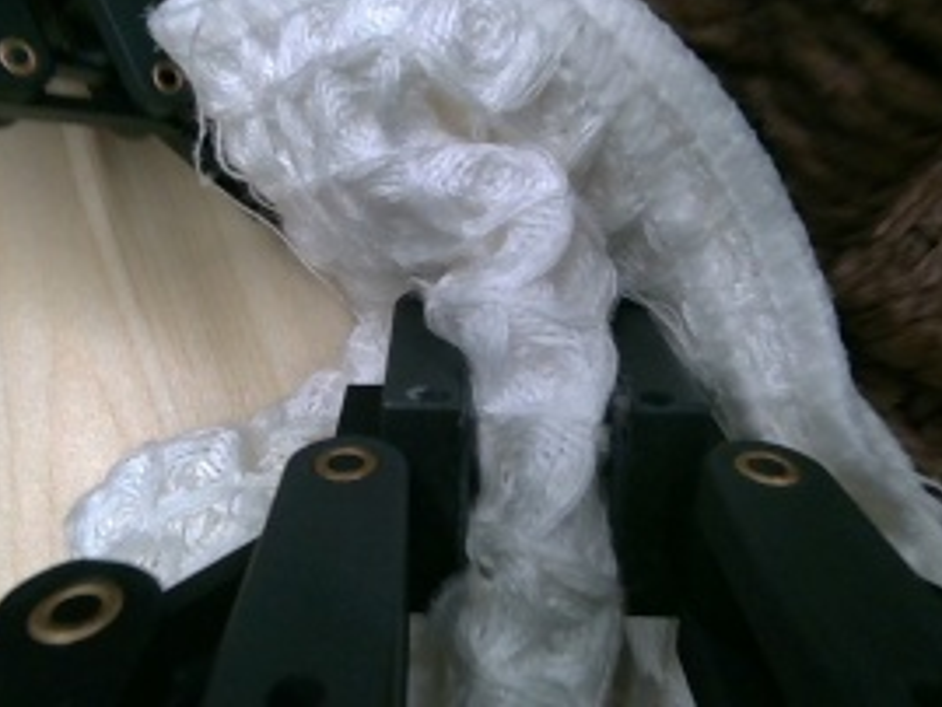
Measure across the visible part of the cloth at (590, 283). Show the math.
Actual span ≈ 6.6 cm
Edge pixels: (451, 631), (685, 50)
Span in the image = √((685 − 451)² + (631 − 50)²) = 626 px
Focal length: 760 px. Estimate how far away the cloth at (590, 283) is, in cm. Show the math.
Distance = focal length × actual span / span in the image = 760 × 6.6 / 626 = 8.0 cm
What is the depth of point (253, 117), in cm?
8.9
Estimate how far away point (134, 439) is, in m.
0.14
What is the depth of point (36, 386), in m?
0.15
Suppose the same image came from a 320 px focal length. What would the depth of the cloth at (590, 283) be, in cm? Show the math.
Distance = focal length × actual span / span in the image = 320 × 6.6 / 626 = 3.4 cm
